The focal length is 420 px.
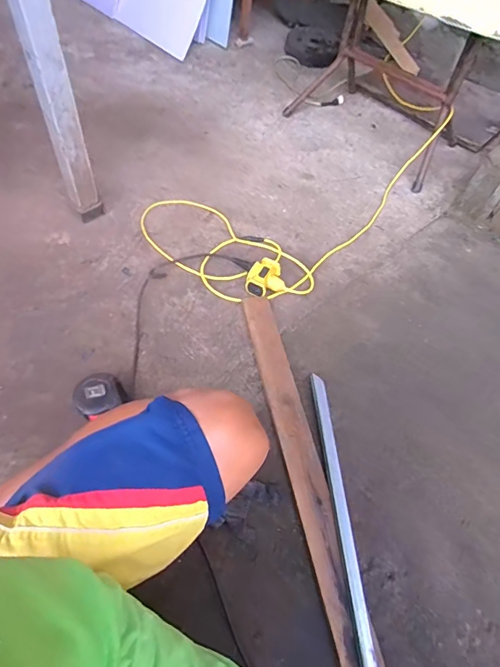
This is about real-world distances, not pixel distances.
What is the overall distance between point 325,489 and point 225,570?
0.666 ft

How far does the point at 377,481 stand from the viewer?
29.48 inches

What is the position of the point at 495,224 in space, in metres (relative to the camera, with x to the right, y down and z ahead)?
(0.656, -0.292, 1.119)

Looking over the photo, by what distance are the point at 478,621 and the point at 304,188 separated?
103.0 cm

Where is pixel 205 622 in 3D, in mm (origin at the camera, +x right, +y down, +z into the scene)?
(-63, 411, 595)

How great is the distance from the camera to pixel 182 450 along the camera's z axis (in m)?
0.41

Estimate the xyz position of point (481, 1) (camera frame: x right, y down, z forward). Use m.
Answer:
(0.497, -0.713, 0.897)

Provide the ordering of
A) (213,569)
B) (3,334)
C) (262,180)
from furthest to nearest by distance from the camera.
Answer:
(262,180)
(3,334)
(213,569)

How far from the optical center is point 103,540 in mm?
381

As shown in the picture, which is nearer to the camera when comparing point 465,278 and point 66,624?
point 66,624

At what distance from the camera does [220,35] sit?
1.54 m

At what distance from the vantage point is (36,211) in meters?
1.01

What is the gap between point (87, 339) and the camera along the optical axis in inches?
33.19

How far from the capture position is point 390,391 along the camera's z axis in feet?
2.74

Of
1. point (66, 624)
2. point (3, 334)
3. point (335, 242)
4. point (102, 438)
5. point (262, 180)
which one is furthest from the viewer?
point (262, 180)

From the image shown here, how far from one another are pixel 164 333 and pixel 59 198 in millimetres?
478

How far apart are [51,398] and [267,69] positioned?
1.40m

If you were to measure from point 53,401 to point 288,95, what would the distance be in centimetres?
126.6

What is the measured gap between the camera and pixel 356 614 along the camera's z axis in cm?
60.0

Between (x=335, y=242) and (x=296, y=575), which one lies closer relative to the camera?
(x=296, y=575)

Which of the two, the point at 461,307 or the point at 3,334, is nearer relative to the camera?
the point at 3,334

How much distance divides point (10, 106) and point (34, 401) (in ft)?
3.35

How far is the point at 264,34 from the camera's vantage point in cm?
166.1
